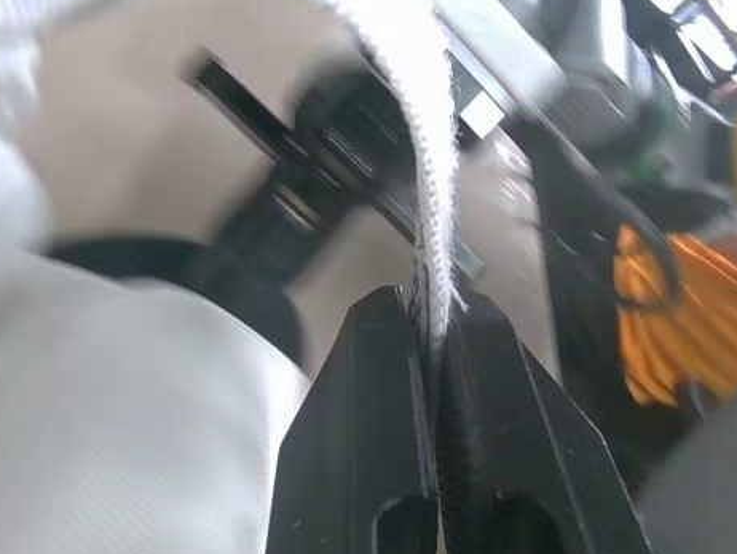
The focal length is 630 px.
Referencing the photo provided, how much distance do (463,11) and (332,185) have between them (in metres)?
0.075

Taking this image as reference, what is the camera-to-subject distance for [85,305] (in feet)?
0.521

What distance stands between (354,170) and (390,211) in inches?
0.83

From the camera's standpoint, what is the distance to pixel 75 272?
16.6cm

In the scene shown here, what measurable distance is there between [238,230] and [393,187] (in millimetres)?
53

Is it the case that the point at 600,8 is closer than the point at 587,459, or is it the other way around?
the point at 587,459

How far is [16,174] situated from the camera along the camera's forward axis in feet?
0.579

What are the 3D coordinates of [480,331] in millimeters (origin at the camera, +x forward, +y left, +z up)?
(74, -13, -6)

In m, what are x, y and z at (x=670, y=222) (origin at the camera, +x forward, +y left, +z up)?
(0.373, -0.179, 0.032)

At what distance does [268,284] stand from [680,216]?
0.883 feet

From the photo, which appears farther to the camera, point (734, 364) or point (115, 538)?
point (734, 364)

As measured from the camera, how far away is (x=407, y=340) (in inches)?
2.87

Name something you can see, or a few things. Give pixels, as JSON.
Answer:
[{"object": "strap", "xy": [399, 42]}]

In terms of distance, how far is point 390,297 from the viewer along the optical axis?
0.266 feet

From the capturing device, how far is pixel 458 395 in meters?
0.068

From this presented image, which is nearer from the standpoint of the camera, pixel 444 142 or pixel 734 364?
pixel 444 142

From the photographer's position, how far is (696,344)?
1044 millimetres

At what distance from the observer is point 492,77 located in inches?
6.08
